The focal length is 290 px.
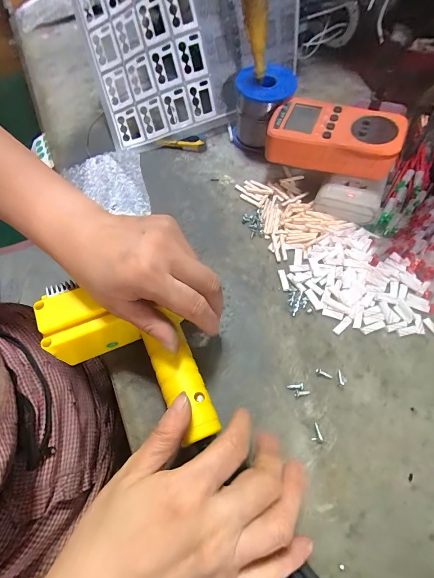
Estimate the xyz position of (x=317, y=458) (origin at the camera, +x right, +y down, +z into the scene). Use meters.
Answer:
(0.078, 0.134, 0.217)

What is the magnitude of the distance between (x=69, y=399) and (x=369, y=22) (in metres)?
0.652

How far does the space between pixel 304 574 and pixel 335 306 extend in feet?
0.674

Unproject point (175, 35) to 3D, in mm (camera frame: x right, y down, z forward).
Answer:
(-48, -271, 342)

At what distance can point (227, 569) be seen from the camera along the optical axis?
140mm

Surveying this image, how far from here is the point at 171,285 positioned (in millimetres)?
190

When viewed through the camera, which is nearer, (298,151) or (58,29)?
(298,151)

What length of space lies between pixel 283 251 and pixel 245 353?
4.66 inches

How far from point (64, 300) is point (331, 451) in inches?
9.59

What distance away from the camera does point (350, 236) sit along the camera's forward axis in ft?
1.036

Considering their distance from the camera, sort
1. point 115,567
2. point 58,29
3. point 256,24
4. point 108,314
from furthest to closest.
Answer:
point 58,29, point 256,24, point 108,314, point 115,567

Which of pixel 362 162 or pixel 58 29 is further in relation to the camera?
pixel 58 29

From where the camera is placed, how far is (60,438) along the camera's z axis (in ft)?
0.986

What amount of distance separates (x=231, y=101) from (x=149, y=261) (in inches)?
11.45

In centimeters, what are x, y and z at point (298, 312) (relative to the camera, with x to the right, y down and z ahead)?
(7.6, 2.5, 27.9)

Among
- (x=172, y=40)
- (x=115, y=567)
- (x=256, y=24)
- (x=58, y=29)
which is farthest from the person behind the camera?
(x=58, y=29)

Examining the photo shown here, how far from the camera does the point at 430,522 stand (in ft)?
0.655

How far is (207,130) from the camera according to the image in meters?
0.392

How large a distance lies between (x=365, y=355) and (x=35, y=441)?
0.338m

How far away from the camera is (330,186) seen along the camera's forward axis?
32.4cm

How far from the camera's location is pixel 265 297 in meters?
0.285

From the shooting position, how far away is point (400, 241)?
31.0 cm

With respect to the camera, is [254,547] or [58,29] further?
[58,29]
